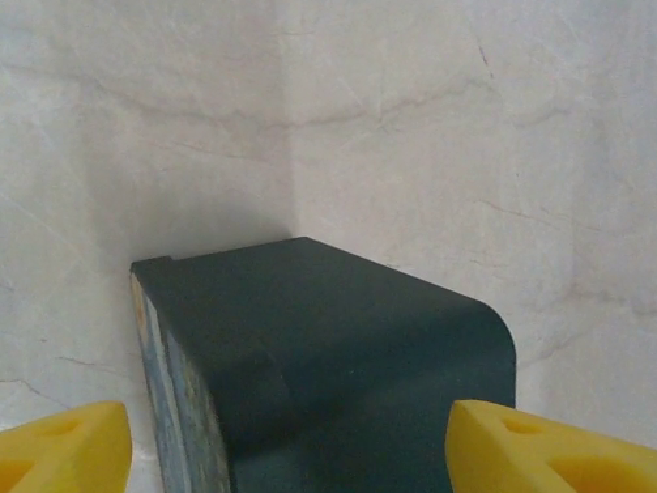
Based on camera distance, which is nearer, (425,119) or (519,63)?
(425,119)

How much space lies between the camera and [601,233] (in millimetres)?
329

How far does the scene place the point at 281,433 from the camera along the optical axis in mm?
98

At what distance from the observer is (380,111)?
24.3cm

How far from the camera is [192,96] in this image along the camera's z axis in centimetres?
20.1

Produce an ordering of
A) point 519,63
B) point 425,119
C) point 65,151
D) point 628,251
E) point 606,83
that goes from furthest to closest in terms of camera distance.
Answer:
point 628,251
point 606,83
point 519,63
point 425,119
point 65,151

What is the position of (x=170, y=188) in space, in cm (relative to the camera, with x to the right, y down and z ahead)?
(-6.5, -2.3, 20.4)

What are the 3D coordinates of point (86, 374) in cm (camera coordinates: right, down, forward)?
(-9.9, 5.2, 20.3)

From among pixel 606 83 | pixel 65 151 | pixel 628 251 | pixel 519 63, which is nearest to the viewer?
pixel 65 151

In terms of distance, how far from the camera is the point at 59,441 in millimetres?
72

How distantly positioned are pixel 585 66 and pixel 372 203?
0.509ft

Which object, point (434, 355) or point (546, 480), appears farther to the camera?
point (434, 355)

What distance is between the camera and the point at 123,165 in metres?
0.194

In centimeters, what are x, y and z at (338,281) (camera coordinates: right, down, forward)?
(0.3, 1.1, 16.0)

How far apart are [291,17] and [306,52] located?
0.61 inches

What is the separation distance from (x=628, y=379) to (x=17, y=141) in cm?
39.5

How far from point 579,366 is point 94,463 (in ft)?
1.099

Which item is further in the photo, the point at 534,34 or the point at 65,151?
the point at 534,34

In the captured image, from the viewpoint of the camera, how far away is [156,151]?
0.652ft

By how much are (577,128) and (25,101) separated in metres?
0.284

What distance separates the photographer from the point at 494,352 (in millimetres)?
126

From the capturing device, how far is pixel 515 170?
288 millimetres
